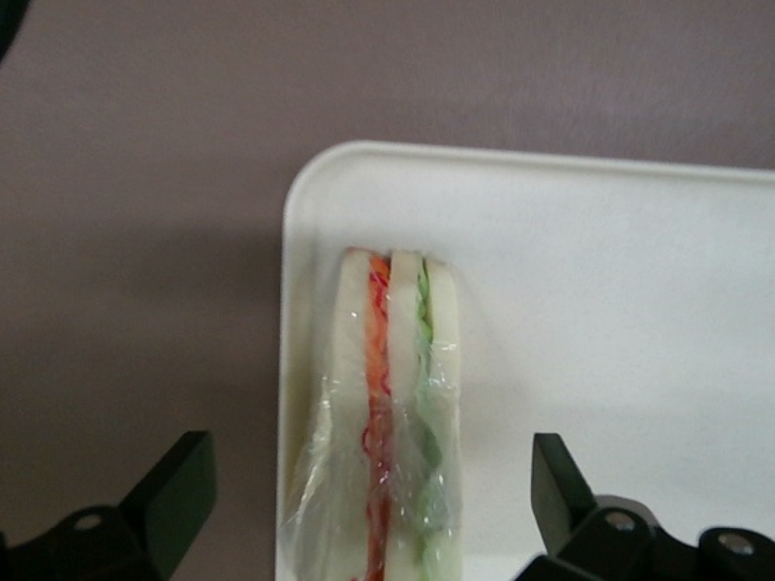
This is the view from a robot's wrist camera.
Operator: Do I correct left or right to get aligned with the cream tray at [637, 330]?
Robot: Right
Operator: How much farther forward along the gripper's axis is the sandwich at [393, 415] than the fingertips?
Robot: 3.1 centimetres
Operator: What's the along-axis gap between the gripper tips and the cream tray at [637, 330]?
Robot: 7.9 centimetres
